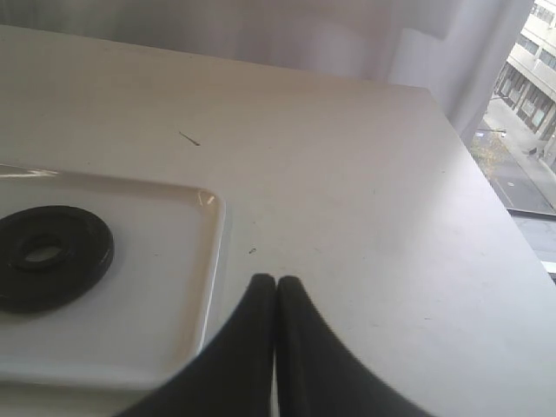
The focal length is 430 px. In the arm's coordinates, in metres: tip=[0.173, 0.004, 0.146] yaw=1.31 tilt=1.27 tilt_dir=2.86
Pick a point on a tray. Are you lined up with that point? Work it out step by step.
Tray: pixel (166, 287)
Spot straight below the gripper: below the picture
Gap right in the picture ≈ -0.067 m
Gap up in the picture ≈ 0.136 m
Picture right, in the arm's axes = (cos(yaw), sin(yaw)) = (cos(1.31), sin(1.31)) = (0.258, 0.966)
Picture up, in the arm's axes = (-sin(yaw), cos(yaw)) = (-0.966, 0.258)
Move = gap right * picture right + gap up * picture up = -0.067 * (0.258, 0.966) + 0.136 * (-0.966, 0.258) = (-0.149, -0.030) m
Target = tip + move = (0.173, 0.004) + (-0.149, -0.030) = (0.024, -0.026) m
Length of the move = sqrt((-0.149)^2 + (-0.030)^2) = 0.152 m
Lined up (within 0.02 m)? 0.152 >= 0.02, so no
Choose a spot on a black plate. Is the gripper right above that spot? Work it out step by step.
Black plate: pixel (48, 254)
Spot straight below the gripper: below the picture
Gap right in the picture ≈ -0.155 m
Gap up in the picture ≈ 0.150 m
Picture right, in the arm's axes = (cos(yaw), sin(yaw)) = (cos(1.31), sin(1.31)) = (0.258, 0.966)
Picture up, in the arm's axes = (-sin(yaw), cos(yaw)) = (-0.966, 0.258)
Move = gap right * picture right + gap up * picture up = -0.155 * (0.258, 0.966) + 0.150 * (-0.966, 0.258) = (-0.185, -0.111) m
Target = tip + move = (0.173, 0.004) + (-0.185, -0.111) = (-0.012, -0.107) m
Length of the move = sqrt((-0.185)^2 + (-0.111)^2) = 0.216 m
Lined up (within 0.02 m)? 0.216 >= 0.02, so no
